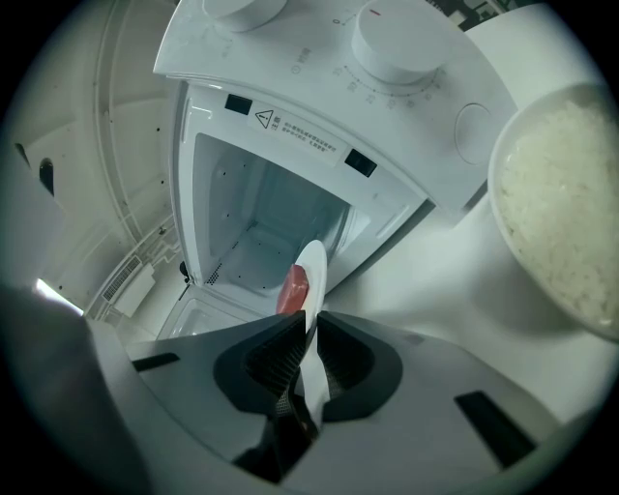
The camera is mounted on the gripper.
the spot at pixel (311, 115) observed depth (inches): 2.8
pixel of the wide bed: Not in frame.
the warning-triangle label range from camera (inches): 3.5
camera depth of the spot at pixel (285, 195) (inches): 15.2
